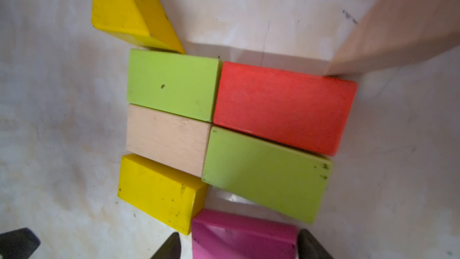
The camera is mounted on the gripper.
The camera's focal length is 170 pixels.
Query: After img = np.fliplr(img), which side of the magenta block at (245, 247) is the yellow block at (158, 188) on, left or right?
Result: Right
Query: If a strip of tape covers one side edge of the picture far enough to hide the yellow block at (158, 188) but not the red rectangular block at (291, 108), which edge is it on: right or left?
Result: Left
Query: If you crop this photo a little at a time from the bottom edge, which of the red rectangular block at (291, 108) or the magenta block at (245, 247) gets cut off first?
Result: The magenta block
